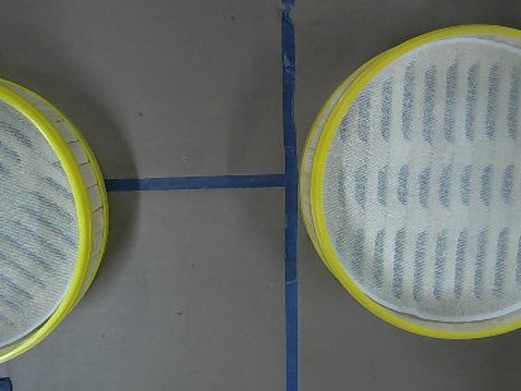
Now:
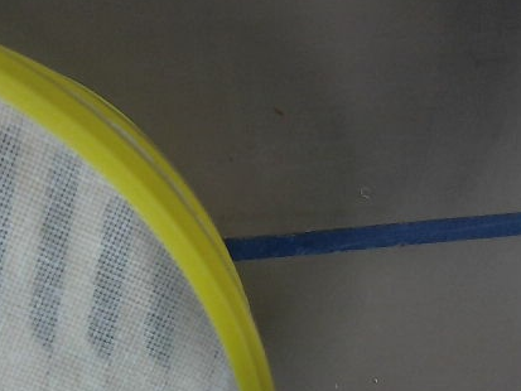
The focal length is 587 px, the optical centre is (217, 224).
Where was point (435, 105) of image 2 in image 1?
[221, 115]
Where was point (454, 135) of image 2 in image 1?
[232, 131]
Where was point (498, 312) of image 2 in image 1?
[260, 229]
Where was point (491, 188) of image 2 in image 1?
[253, 160]
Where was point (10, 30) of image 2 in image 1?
[10, 69]
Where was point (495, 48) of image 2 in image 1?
[251, 87]
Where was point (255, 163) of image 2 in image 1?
[128, 140]
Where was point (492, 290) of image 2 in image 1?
[256, 217]
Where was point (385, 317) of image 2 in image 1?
[197, 227]
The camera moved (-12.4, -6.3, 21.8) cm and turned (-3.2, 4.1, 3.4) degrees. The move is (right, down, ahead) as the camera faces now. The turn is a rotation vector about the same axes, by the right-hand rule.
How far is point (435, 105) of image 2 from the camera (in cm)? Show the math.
Same point in image 1: (221, 115)
Lens distortion: small
With the camera's turn undone = (221, 115) rotated by (3.2, -4.1, -3.4) degrees = (171, 82)
Shift in x = 171 - 435 = -264 px
Pixels from centre = 171 - 217 = -46 px
Depth = (focal length * move right - pixels from centre * move ahead) / shift = (587 * (-12.4) - (-46) * 21.8) / (-264) = (-7278.8 - (-1002.8)) / (-264) = -6276 / (-264) = 23.8 cm
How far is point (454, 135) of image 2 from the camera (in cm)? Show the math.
Same point in image 1: (232, 131)
Lens distortion: small
With the camera's turn undone = (232, 131) rotated by (3.2, -4.1, -3.4) degrees = (183, 97)
Shift in x = 183 - 454 = -271 px
Pixels from centre = 183 - 217 = -34 px
Depth = (focal length * move right - pixels from centre * move ahead) / shift = (587 * (-12.4) - (-34) * 21.8) / (-271) = (-7278.8 - (-741.2)) / (-271) = -6537.6 / (-271) = 24.1 cm
